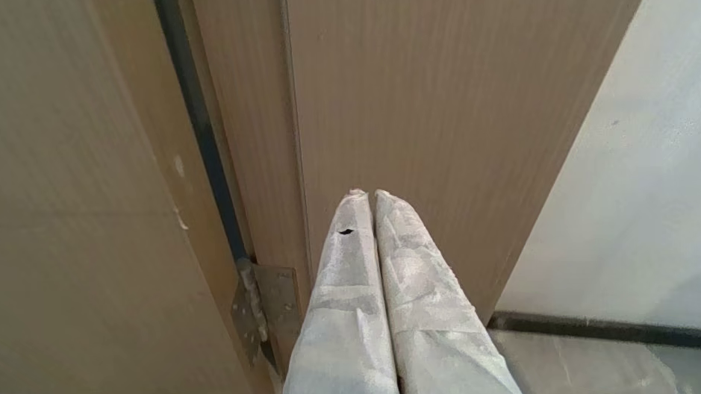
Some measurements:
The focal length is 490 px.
Input: What's the camera depth reading for the point at (201, 29)? [centimetres]
Output: about 31.2 cm
Input: Depth reading at the point at (327, 127)? [centimetres]
Output: about 34.6 cm
Input: Report the point-to-point distance between the metal hinge located at (260, 307) and the point at (625, 13). [centimetres]
Output: about 43.9 cm
Input: Along the viewing direction, how far away is the metal hinge located at (260, 307)? [centimetres]
Output: about 55.3 cm
Input: Report the point-to-point distance between the point at (327, 127) and the point at (591, 195). [centimetres]
Output: about 39.2 cm
Input: What's the camera's distance to the point at (508, 17)? [centimetres]
Output: about 27.9 cm
Input: How much distance separates the camera from the point at (625, 13)? [centimetres]
Output: about 27.3 cm
